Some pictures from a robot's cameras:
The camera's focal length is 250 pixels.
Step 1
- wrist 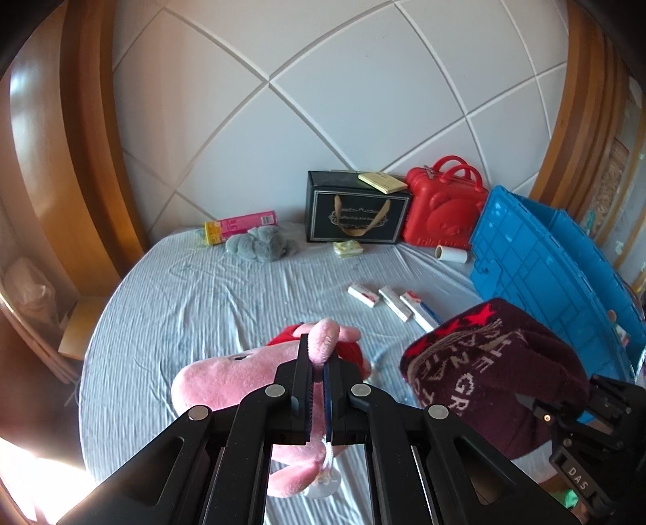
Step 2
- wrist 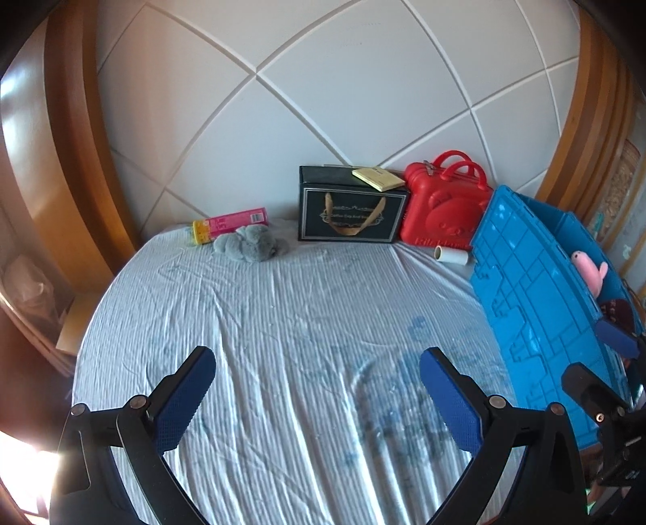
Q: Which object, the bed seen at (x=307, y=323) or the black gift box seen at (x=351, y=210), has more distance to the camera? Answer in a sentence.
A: Out of the bed seen at (x=307, y=323) and the black gift box seen at (x=351, y=210), the one further from the camera is the black gift box.
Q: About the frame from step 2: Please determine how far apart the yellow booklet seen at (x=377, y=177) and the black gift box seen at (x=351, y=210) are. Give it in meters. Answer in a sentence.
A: The black gift box seen at (x=351, y=210) lies at a distance from the yellow booklet seen at (x=377, y=177) of about 0.11 m.
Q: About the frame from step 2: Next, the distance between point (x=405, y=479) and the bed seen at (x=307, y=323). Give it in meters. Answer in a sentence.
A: The estimated distance from the bed seen at (x=307, y=323) to point (x=405, y=479) is 0.38 m.
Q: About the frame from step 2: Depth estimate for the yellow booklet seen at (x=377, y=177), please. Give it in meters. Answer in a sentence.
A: The picture puts the yellow booklet seen at (x=377, y=177) at a depth of 0.60 m.
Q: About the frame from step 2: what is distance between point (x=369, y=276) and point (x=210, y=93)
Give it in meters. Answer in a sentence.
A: Point (x=369, y=276) and point (x=210, y=93) are 0.64 m apart.
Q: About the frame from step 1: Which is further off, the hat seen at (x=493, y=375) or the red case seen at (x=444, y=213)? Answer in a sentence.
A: Between the hat seen at (x=493, y=375) and the red case seen at (x=444, y=213), the more distant from the lens is the red case.
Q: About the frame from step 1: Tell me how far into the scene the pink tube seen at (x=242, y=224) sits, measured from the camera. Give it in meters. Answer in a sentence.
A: The camera is separated from the pink tube seen at (x=242, y=224) by 0.68 m.
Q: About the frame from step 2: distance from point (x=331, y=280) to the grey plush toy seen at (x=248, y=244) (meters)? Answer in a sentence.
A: The distance separating point (x=331, y=280) and the grey plush toy seen at (x=248, y=244) is roughly 0.22 m.
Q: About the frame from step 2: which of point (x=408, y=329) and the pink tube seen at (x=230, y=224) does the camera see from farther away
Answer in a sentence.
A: Of point (x=408, y=329) and the pink tube seen at (x=230, y=224), the more distant from the viewpoint is the pink tube seen at (x=230, y=224).
